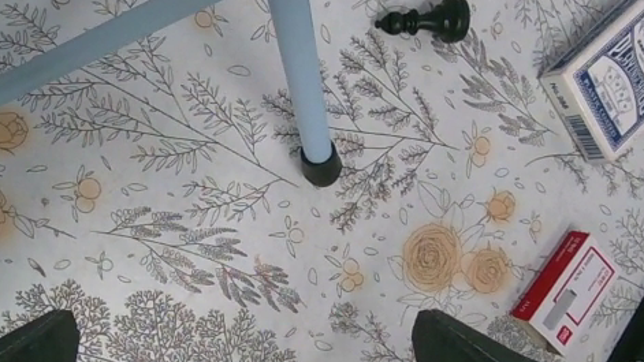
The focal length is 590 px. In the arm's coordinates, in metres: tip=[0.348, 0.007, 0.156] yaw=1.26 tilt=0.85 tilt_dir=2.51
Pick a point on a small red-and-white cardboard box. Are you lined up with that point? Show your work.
Small red-and-white cardboard box: pixel (566, 293)
Spot straight below the gripper: (152, 256)
Error right in the image ≈ 0.245 m
Error up in the image ≈ -0.027 m
Image right, in the arm's axes = (cos(yaw), sin(yaw)) = (cos(1.26), sin(1.26)) = (0.306, 0.952)
Image up, in the arm's axes = (-sin(yaw), cos(yaw)) = (-0.952, 0.306)
Move = error right × image right + error up × image up = 0.245 × (0.306, 0.952) + (-0.027) × (-0.952, 0.306) = (0.101, 0.225) m
New position = tip + move = (0.348, 0.007) + (0.101, 0.225) = (0.449, 0.232) m
Length of the move = √(0.101² + 0.225²) = 0.247 m
Lined up (within 0.02 m)? 0.247 ≥ 0.02, so no
